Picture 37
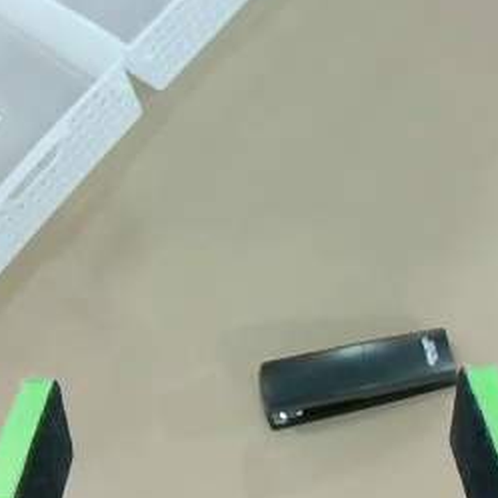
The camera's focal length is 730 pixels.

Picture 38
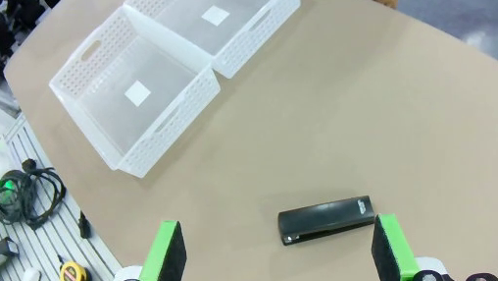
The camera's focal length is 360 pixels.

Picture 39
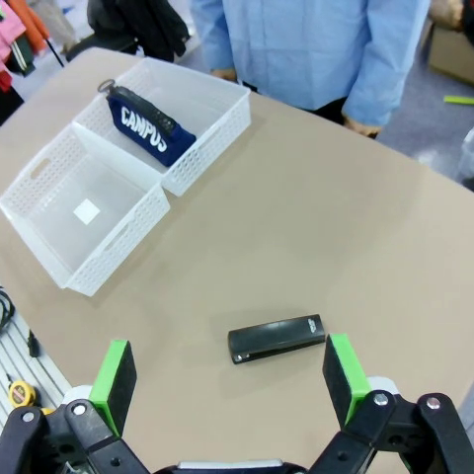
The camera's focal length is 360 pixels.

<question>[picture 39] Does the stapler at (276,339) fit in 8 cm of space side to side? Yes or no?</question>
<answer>Yes</answer>
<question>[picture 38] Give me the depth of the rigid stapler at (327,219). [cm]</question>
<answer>40.2 cm</answer>
